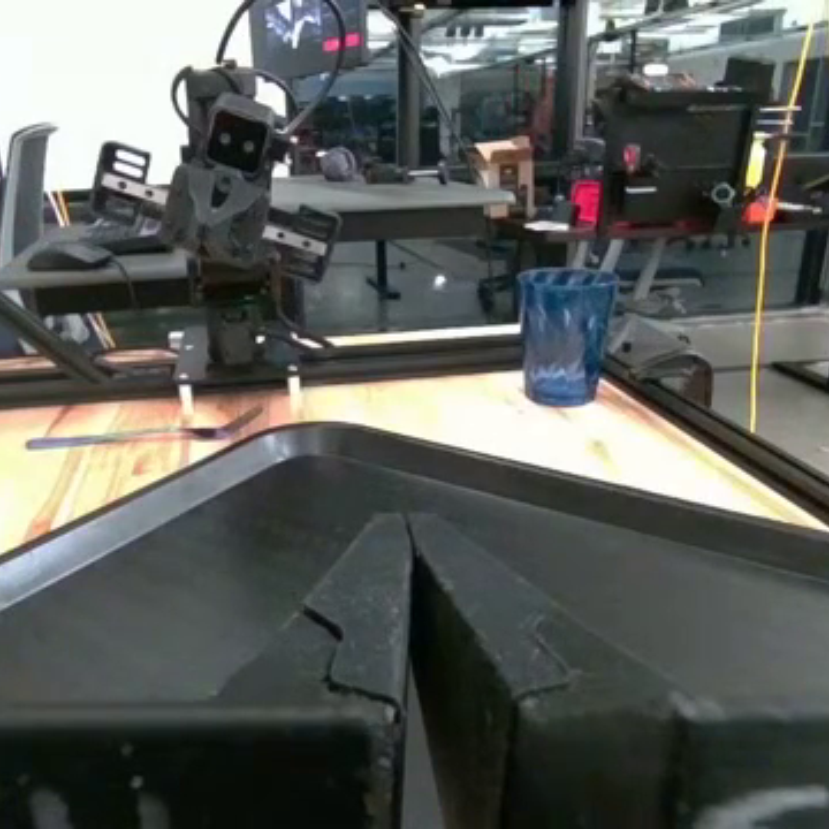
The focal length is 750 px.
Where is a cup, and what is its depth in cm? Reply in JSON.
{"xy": [565, 339], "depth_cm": 67.1}
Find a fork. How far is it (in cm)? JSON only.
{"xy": [132, 436], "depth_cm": 64.9}
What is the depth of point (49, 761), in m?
0.034
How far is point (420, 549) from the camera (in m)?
0.090
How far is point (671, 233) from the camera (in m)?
2.285
